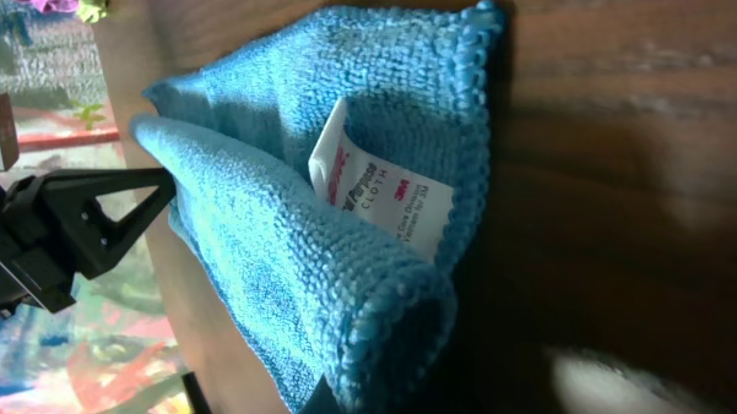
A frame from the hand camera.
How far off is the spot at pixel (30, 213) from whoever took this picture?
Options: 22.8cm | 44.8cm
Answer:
22.8cm
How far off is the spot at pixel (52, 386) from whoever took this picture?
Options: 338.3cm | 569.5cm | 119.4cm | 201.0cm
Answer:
119.4cm
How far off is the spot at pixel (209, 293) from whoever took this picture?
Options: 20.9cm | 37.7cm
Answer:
37.7cm
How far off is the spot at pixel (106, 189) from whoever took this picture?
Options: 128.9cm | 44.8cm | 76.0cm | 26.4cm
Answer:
26.4cm
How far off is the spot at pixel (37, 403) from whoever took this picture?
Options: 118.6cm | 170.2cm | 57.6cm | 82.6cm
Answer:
118.6cm
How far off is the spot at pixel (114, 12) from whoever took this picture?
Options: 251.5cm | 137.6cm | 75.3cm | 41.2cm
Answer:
41.2cm
